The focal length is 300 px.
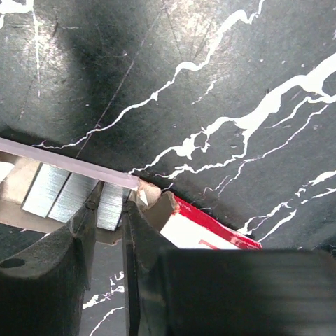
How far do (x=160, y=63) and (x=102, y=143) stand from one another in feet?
0.139

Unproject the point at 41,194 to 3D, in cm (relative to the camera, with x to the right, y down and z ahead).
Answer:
(-6.4, 1.3, 14.6)

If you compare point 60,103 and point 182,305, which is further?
point 60,103

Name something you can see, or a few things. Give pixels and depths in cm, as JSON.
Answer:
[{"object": "red staple box", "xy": [197, 227], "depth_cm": 15.1}]

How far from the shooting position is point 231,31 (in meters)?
0.116

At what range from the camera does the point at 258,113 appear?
13.6cm

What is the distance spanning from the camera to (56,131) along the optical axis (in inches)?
4.98

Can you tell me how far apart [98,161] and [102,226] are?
41mm

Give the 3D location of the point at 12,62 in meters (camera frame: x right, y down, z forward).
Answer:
(-0.059, -0.041, 0.109)

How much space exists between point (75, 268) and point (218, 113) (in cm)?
8.4

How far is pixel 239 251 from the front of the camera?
0.036m

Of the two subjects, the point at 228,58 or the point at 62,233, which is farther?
the point at 228,58

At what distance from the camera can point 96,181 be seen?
0.481ft

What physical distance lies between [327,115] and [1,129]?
0.141 metres

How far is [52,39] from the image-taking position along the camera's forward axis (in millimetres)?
107

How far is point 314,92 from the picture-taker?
0.134m

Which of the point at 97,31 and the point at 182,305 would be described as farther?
the point at 97,31

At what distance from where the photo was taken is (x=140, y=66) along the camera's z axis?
0.385ft
